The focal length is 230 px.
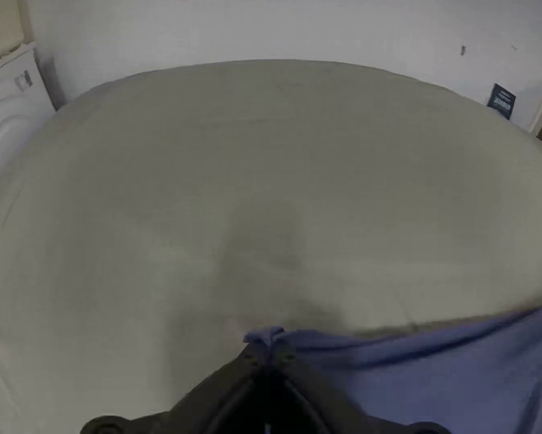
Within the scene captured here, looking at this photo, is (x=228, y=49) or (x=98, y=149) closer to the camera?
(x=98, y=149)

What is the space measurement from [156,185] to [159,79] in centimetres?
53.3

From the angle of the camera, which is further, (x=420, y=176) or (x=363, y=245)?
(x=420, y=176)

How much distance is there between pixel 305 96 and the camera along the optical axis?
35.2 centimetres

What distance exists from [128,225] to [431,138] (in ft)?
1.285

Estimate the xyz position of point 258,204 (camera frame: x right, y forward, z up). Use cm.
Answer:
(-1.0, 18.0, 1.0)

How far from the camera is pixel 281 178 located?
20.0 cm

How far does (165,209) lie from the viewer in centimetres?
18.0

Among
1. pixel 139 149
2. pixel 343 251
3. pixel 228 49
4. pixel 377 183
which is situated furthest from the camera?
pixel 228 49

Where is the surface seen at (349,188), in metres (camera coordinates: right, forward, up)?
(0.068, 0.192, 0.026)

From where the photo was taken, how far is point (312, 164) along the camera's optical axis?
0.703 ft

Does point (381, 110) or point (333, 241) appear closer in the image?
point (333, 241)

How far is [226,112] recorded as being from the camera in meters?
0.307

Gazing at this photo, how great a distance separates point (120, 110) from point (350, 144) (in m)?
0.448

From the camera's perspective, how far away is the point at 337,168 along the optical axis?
21.1 cm

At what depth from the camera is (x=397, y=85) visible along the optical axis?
1.576ft

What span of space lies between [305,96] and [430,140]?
20.6cm

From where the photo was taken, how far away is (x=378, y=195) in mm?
187

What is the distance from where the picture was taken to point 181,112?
1.052ft

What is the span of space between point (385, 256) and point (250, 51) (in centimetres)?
77.8

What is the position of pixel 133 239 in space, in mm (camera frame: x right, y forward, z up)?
(-109, 161, -15)

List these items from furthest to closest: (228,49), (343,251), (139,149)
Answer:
(228,49) → (139,149) → (343,251)

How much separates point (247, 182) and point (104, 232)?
13.6 cm
